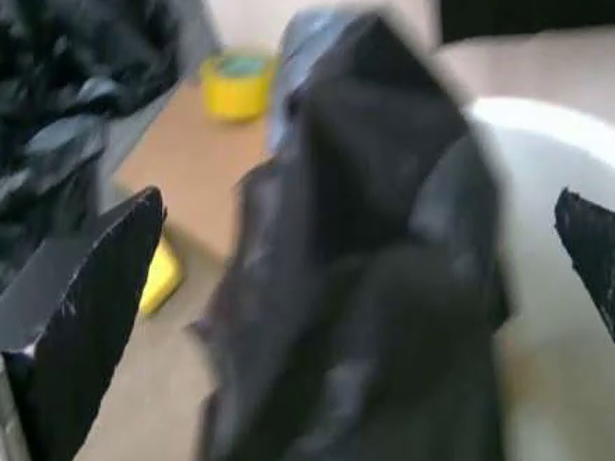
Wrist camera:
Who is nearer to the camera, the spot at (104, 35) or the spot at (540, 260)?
It's the spot at (540, 260).
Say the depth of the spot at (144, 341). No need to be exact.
The camera is 61 centimetres from the spot at (144, 341).
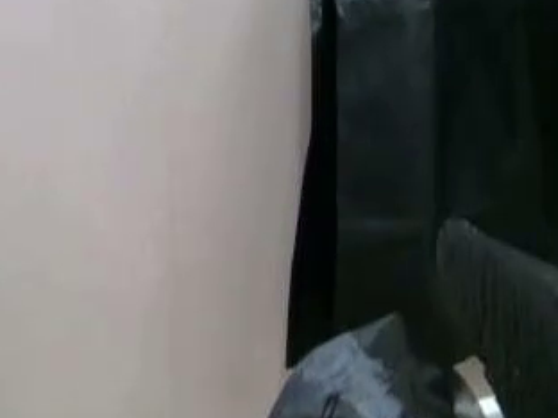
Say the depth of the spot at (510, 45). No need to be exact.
The camera is 51 centimetres from the spot at (510, 45).
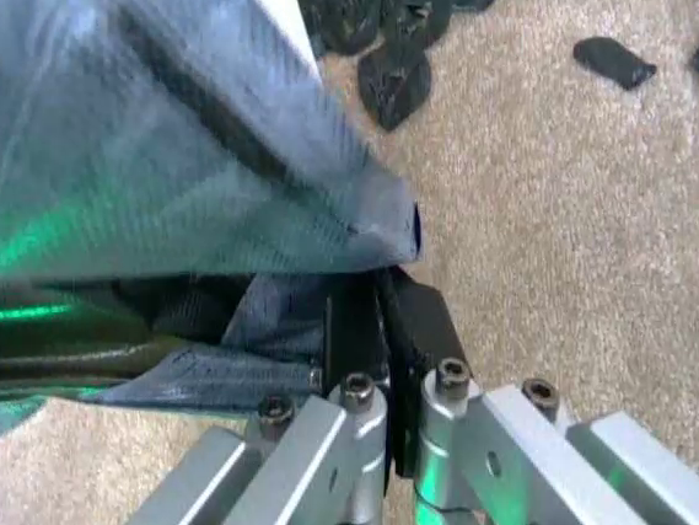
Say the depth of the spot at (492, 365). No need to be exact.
The camera is 29 centimetres from the spot at (492, 365).
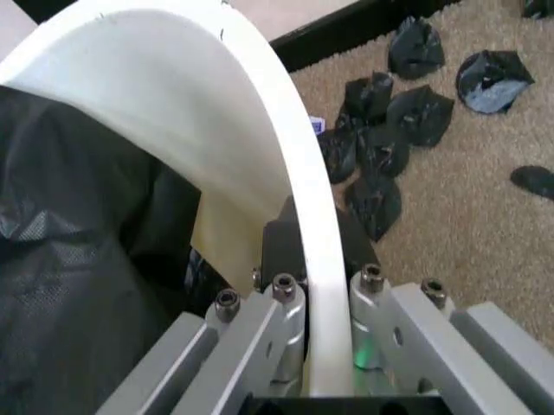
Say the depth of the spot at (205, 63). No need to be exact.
The camera is 14 centimetres from the spot at (205, 63).
